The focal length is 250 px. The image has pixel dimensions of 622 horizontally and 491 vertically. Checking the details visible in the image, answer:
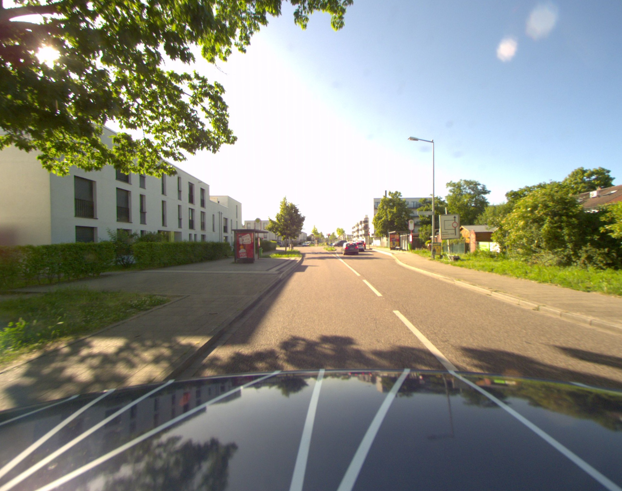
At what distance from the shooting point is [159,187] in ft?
74.4

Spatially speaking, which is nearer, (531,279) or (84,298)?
(84,298)

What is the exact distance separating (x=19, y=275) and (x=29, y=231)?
27.1 feet

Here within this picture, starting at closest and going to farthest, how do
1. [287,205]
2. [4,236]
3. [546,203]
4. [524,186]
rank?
[546,203]
[4,236]
[287,205]
[524,186]

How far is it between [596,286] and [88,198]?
23.6 meters

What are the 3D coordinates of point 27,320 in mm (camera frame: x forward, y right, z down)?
(5073, -5394, 1421)

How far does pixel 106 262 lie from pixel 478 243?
2311cm

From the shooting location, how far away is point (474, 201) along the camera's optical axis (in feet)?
149

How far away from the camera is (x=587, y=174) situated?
44.2m

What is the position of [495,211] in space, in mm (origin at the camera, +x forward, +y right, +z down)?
(34342, 26184, -4843)

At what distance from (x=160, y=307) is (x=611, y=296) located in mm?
11108

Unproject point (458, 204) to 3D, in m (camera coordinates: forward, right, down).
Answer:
(47.70, 28.84, -7.91)

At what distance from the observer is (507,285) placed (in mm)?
7934

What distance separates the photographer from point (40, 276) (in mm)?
8280

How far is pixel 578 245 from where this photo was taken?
9.47 meters

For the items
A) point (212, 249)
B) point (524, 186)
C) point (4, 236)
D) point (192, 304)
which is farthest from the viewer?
point (524, 186)

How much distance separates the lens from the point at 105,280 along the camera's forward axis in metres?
10.1

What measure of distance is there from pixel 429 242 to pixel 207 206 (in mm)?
27099

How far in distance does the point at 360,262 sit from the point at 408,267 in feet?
16.7

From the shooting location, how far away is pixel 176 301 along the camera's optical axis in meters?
6.90

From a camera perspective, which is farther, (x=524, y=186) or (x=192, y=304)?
(x=524, y=186)

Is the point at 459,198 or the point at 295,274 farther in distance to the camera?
the point at 459,198

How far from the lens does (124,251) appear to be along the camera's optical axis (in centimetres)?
1366
